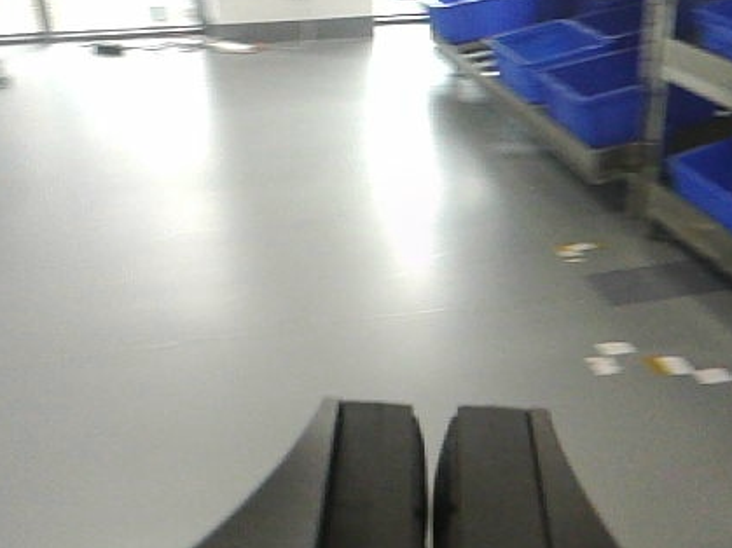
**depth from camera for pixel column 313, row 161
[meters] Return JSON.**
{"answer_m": 3.03}

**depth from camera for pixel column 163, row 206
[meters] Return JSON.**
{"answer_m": 2.76}

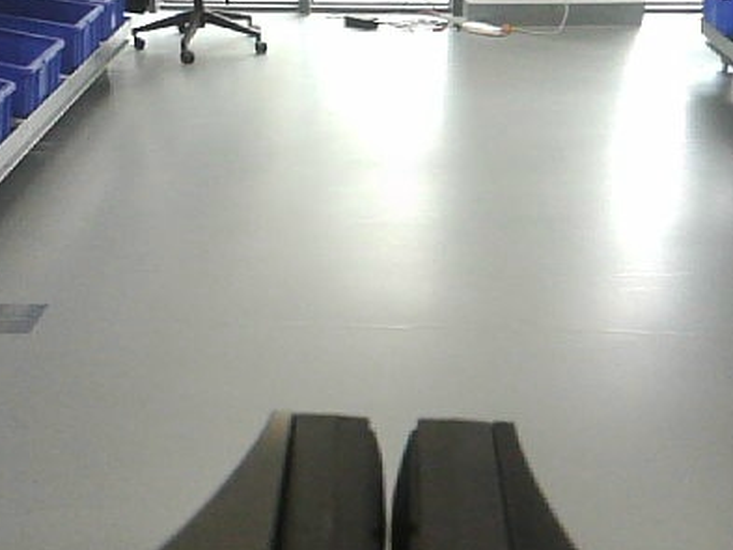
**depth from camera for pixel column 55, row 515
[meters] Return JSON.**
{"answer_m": 1.53}

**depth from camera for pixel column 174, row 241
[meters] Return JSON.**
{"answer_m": 2.47}

